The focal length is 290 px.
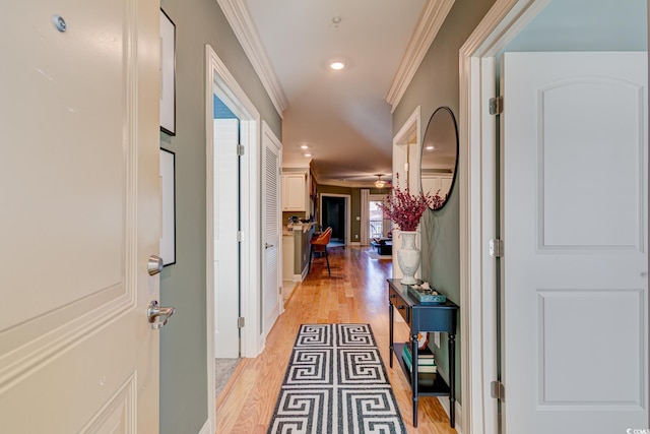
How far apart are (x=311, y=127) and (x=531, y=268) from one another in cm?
358

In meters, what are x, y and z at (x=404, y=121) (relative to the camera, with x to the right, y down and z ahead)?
(0.79, -0.95, 2.87)

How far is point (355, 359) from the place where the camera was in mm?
2365

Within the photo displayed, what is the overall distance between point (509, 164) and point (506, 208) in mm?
211

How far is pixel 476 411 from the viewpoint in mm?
1409

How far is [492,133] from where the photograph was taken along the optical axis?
1424 mm

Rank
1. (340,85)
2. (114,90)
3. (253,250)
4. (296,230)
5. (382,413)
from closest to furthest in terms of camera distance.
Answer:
(114,90), (382,413), (253,250), (340,85), (296,230)

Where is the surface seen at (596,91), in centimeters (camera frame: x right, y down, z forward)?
(127, -58, 135)

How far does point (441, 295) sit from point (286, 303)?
2.65 metres

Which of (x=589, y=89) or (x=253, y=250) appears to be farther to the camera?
(x=253, y=250)

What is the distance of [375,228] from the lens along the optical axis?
11828mm

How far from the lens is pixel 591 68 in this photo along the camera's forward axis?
4.43ft

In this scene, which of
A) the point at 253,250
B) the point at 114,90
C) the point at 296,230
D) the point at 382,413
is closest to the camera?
the point at 114,90

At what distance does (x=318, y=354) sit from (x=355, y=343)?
40 centimetres

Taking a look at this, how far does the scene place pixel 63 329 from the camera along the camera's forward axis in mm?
484

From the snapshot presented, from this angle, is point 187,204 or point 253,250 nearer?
point 187,204

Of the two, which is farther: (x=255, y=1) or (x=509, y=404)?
(x=255, y=1)

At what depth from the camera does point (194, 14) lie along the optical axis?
1.37 meters

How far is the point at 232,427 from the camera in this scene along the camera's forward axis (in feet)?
5.31

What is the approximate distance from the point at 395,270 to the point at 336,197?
8607mm

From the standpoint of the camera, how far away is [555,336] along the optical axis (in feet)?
4.43

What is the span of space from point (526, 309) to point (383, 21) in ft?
6.44

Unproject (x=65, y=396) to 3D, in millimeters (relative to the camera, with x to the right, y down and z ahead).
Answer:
(-435, 302, 484)
